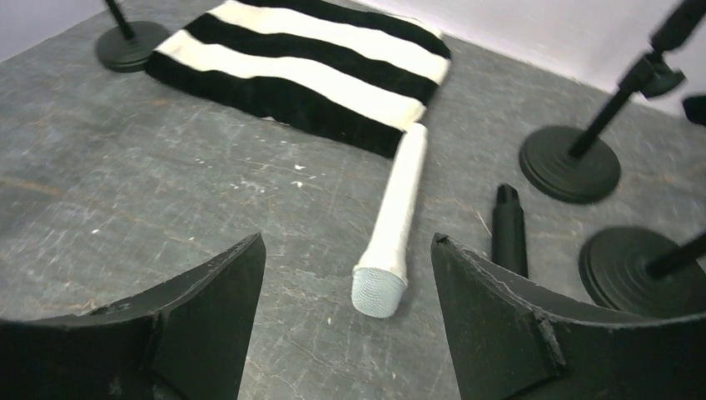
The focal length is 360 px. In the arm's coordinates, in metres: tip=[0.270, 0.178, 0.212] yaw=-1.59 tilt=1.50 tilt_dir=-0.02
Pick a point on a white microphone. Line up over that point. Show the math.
White microphone: at (380, 268)
Going straight down, the gripper lands at: (347, 353)
Error right in the image: about 0.028 m
Error up in the image: about 0.057 m
Image right, in the arm's axes = (cos(yaw), sin(yaw)) = (cos(-1.59), sin(-1.59)) = (-0.019, -1.000)
Image up, in the arm's axes = (-sin(yaw), cos(yaw)) = (1.000, -0.019)
Move = error right * image right + error up * image up = 0.028 * (-0.019, -1.000) + 0.057 * (1.000, -0.019) = (0.056, -0.029) m
Target = tip + move = (0.270, 0.178) + (0.056, -0.029) = (0.326, 0.149) m
Length of the move = sqrt(0.056^2 + (-0.029)^2) = 0.063 m
Lined up before moving (within 0.02 m)? 0.063 >= 0.02, so no
